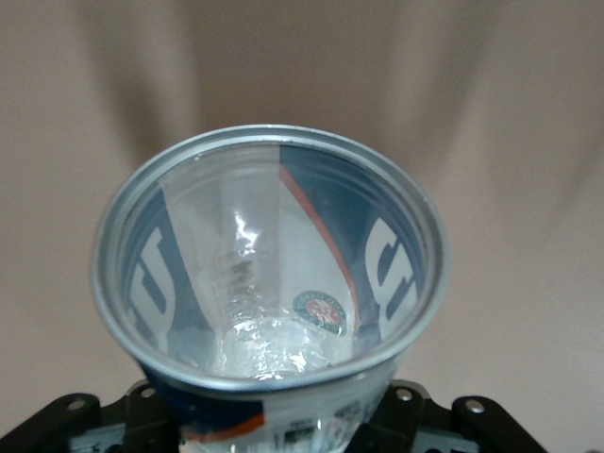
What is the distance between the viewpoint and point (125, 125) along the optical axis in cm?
14.2

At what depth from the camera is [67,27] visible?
12.1cm

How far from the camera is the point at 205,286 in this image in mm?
136

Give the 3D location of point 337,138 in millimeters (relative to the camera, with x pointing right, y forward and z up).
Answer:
(9, 106, 27)

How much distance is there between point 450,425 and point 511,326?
168 millimetres

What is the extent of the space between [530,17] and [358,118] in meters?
0.069

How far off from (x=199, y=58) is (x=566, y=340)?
0.293 meters

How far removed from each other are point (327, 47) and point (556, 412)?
0.377 metres

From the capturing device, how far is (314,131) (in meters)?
0.106

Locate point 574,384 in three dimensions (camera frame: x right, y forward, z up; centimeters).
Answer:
(22.2, 29.9, -12.7)

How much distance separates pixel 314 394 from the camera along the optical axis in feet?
0.224

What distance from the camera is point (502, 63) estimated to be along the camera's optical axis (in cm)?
13.8

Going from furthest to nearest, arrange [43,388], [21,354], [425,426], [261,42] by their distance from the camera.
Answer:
[43,388]
[21,354]
[261,42]
[425,426]

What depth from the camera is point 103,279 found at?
99 millimetres

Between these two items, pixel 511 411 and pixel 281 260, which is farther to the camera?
pixel 511 411

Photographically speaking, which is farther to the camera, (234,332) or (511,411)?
(511,411)

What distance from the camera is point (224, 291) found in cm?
14.3
